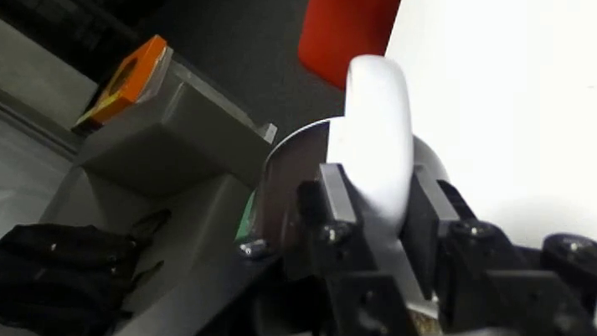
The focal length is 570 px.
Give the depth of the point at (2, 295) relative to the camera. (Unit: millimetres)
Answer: 1703
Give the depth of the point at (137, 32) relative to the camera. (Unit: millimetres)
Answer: 5894
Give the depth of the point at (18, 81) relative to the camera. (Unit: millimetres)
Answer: 2339
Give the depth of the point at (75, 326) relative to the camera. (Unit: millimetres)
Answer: 1687
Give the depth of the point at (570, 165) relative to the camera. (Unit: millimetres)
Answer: 456
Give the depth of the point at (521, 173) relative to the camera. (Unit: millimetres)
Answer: 487
